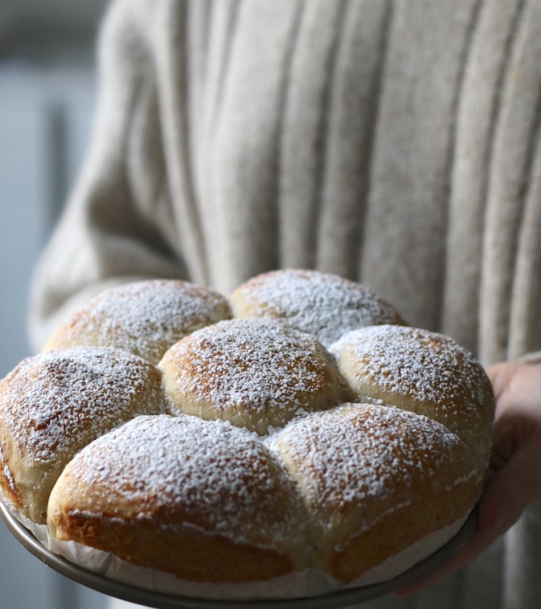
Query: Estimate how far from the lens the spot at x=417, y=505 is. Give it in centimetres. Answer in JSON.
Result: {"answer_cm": 35.8}
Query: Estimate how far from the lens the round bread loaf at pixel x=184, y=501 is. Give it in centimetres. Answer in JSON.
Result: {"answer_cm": 34.1}
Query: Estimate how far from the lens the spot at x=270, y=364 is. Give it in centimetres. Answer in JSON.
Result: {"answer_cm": 39.9}
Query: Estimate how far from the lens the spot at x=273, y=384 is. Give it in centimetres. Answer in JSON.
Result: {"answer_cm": 38.9}
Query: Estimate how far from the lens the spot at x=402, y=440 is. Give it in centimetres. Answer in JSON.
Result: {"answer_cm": 36.8}
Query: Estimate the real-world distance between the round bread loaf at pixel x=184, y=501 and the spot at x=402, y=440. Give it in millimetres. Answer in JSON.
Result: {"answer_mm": 93}
